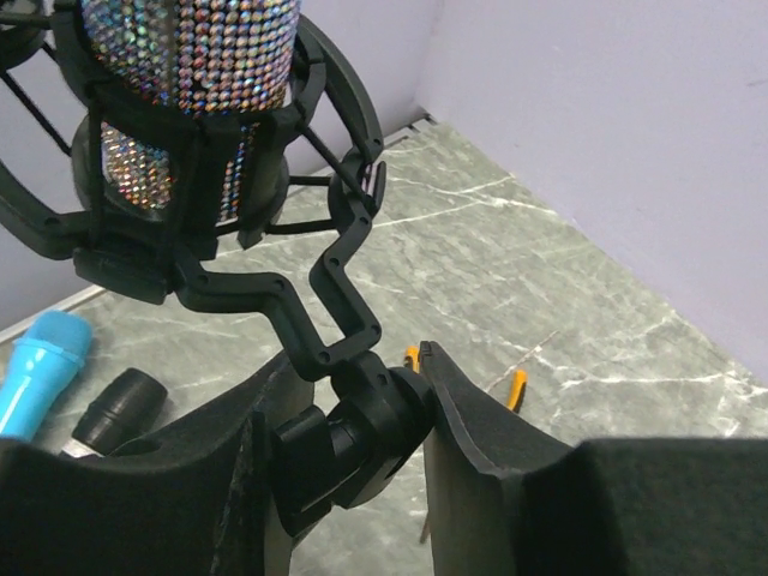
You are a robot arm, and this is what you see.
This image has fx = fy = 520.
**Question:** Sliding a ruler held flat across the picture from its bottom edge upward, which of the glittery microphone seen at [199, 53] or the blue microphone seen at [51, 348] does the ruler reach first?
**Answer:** the blue microphone

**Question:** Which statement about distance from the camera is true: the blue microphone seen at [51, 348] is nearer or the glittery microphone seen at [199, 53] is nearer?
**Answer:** the glittery microphone is nearer

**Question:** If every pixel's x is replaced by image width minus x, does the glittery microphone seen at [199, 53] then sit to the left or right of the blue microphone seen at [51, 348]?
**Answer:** left

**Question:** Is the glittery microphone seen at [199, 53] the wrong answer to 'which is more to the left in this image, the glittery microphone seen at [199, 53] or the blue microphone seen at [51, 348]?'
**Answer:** yes

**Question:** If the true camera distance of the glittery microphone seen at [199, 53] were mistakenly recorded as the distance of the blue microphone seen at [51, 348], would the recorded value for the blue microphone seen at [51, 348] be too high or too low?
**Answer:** too low

